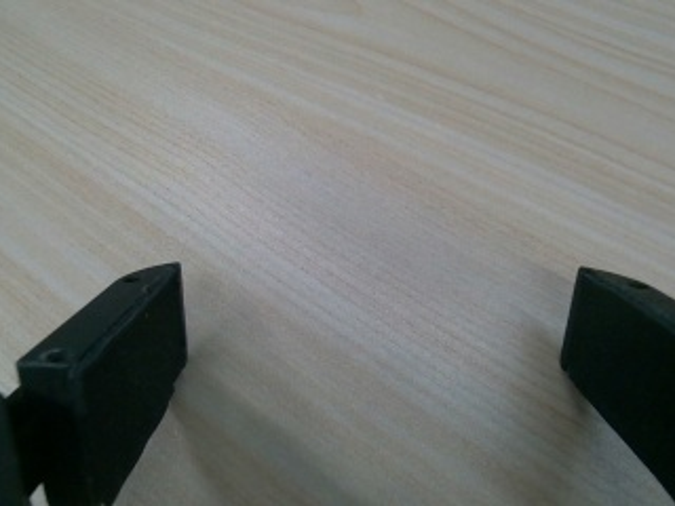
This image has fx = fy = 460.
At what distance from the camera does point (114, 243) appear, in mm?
116 mm.
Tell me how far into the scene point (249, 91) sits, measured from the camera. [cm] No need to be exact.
14 cm.
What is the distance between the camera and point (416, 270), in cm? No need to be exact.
11 cm.
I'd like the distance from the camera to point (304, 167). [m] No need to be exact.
0.13 m.
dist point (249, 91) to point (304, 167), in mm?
35 mm.
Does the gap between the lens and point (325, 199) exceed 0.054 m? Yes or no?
Yes.
